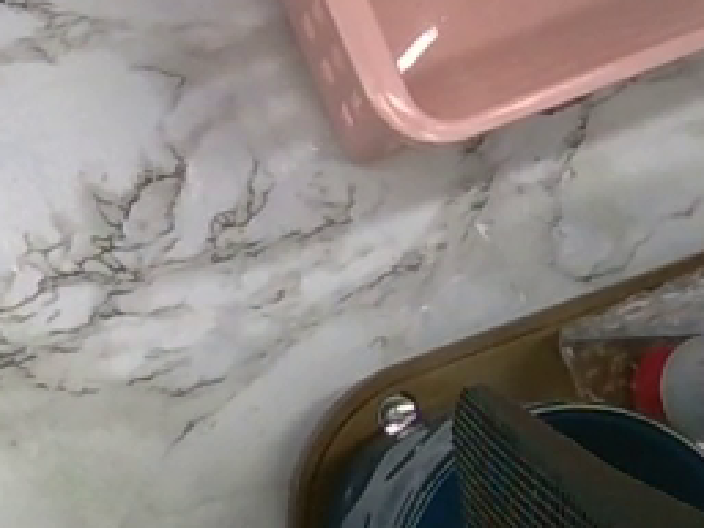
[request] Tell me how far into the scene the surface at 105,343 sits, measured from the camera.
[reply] About 325 mm.
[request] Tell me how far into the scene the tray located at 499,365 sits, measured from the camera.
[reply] About 328 mm.
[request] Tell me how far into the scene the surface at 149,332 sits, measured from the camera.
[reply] About 329 mm.
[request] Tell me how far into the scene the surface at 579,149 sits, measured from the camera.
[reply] About 372 mm.
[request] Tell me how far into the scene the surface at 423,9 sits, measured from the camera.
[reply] About 360 mm.
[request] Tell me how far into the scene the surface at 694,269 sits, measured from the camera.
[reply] About 346 mm.
